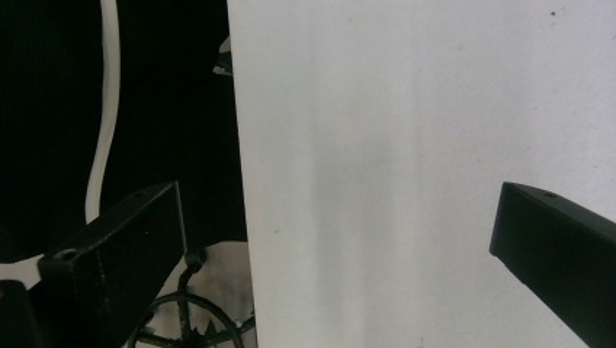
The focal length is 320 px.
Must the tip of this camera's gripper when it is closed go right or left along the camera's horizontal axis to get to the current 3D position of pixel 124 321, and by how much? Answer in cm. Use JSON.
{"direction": "left", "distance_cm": 4.7}

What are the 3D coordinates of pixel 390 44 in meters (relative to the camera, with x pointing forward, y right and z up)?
(0.187, 0.049, 0.077)

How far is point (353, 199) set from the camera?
7.58 inches

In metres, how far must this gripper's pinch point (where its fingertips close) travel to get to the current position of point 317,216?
0.087

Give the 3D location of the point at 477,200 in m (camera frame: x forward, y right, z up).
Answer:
(0.180, 0.097, -0.016)

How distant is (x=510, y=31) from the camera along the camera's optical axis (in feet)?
0.575

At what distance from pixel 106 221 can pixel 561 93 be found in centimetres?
21.7

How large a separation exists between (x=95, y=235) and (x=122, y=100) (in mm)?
282

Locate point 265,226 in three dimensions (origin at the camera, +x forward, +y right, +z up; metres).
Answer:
(0.203, -0.027, -0.034)

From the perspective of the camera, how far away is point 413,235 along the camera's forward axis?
18.7cm

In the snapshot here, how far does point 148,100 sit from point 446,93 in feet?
0.882

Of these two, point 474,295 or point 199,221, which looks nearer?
point 474,295

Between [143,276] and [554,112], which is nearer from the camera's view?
[143,276]

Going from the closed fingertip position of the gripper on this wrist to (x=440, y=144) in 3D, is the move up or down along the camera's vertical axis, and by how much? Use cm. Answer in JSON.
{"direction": "up", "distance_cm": 2.4}

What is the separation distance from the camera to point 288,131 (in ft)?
0.653

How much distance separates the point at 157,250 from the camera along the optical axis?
0.078 m

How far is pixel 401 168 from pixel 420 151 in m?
0.015

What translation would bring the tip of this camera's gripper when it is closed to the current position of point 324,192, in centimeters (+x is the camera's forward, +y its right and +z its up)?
(8.3, 0.2, -0.5)

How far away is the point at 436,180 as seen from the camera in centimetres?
18.4

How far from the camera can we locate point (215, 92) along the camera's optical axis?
34.5cm

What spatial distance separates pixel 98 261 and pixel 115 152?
0.892 feet

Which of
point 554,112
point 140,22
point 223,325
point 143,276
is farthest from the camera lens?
point 223,325

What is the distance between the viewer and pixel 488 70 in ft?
0.583

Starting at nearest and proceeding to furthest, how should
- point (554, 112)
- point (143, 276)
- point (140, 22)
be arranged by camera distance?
point (143, 276), point (554, 112), point (140, 22)

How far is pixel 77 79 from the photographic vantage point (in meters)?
0.264

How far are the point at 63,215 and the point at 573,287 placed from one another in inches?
13.90

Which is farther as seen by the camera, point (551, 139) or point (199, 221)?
point (199, 221)
